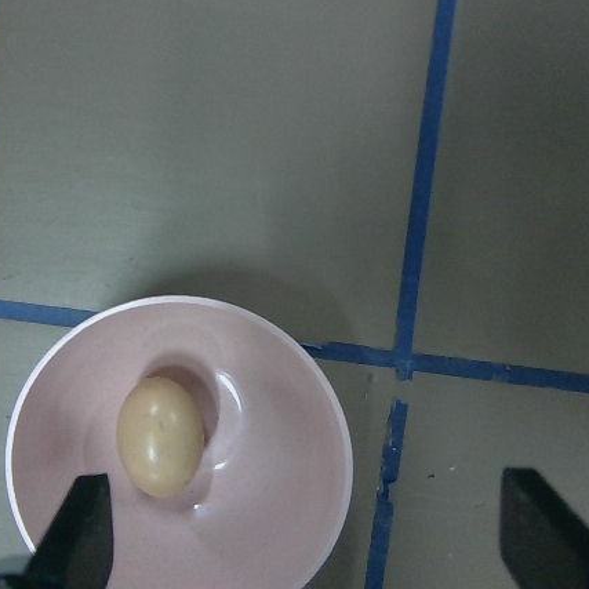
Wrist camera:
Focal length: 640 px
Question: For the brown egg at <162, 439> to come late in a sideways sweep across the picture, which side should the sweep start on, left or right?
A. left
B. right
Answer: B

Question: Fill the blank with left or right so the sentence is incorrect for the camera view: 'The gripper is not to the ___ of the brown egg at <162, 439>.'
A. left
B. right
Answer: B

